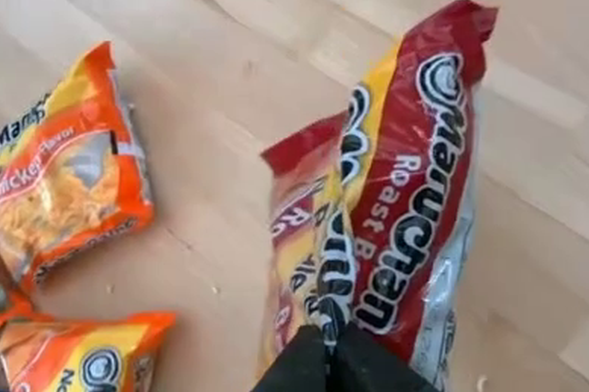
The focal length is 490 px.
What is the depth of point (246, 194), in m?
0.278
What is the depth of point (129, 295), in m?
0.309
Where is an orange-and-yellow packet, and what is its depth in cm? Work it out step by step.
Position in the image: (61, 179)
Edges: (32, 109), (105, 238)
Apparent size = √((105 - 32)² + (238 - 109)²) = 148 px
Real size ≈ 9.5 cm
Distance = focal length × real size / apparent size = 490 × 9.5 / 148 = 31.5 cm
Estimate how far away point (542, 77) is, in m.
0.218
